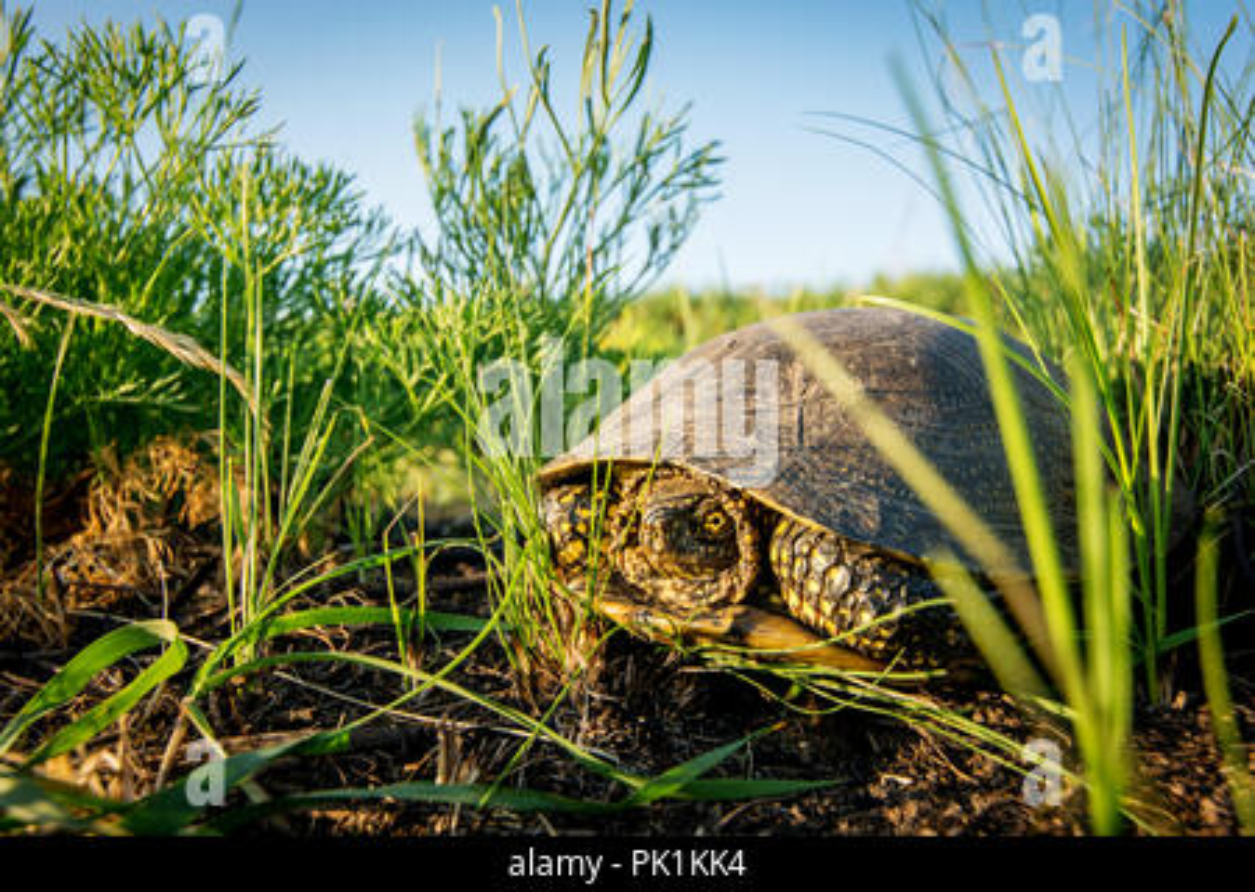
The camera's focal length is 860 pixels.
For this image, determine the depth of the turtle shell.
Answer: The depth is 22.3 centimetres.
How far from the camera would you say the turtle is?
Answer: Somewhere near 21.1 centimetres.
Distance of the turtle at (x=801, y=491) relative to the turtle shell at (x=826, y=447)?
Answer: I'd say 1.9 centimetres.
